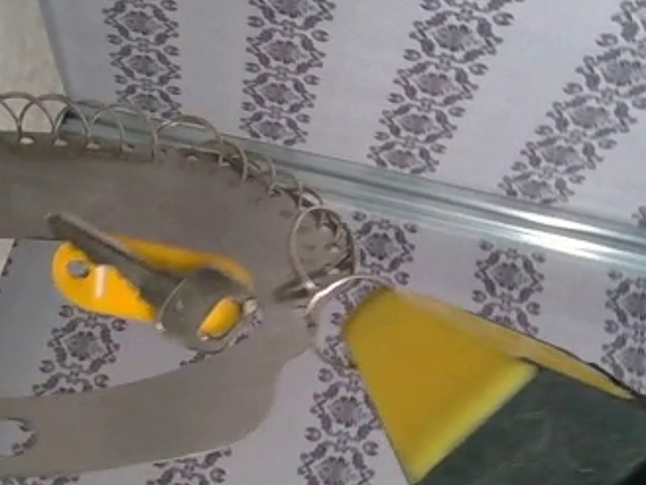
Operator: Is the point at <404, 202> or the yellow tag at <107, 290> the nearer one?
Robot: yellow tag at <107, 290>
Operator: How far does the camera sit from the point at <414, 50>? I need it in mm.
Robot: 678
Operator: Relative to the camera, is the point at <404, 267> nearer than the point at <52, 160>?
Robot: No.
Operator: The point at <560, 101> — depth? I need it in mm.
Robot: 705
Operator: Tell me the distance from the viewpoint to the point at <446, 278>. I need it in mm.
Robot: 829
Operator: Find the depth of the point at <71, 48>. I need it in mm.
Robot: 743
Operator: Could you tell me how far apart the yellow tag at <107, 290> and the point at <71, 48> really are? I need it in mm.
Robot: 623
